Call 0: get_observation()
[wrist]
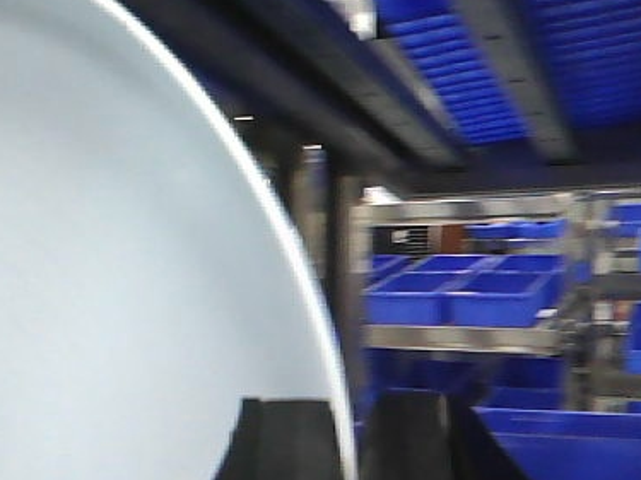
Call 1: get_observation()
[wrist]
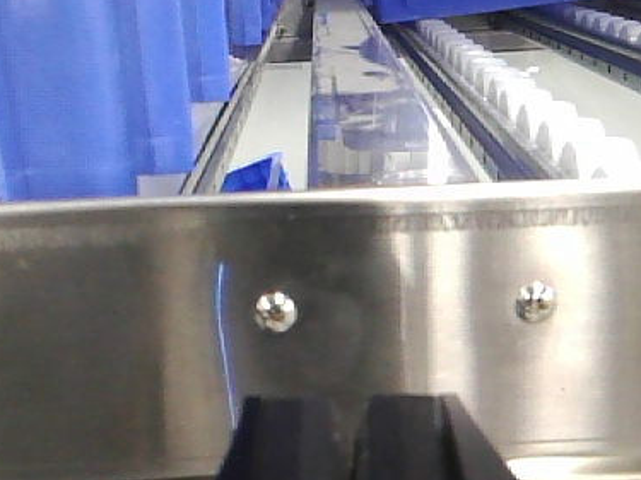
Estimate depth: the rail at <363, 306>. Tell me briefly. 192mm.
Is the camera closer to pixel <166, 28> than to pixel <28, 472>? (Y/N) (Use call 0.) N
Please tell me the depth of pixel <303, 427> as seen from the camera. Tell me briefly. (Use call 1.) 98mm or so.
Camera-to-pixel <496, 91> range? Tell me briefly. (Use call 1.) About 449mm.
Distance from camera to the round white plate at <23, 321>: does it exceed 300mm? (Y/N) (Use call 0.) N
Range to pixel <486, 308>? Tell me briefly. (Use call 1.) 193mm.
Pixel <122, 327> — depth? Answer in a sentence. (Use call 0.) It's 157mm away.
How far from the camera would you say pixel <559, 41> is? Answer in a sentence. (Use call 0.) The depth is 740mm.
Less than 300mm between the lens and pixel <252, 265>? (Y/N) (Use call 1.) Y
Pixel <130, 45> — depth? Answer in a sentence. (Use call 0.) The depth is 135mm.
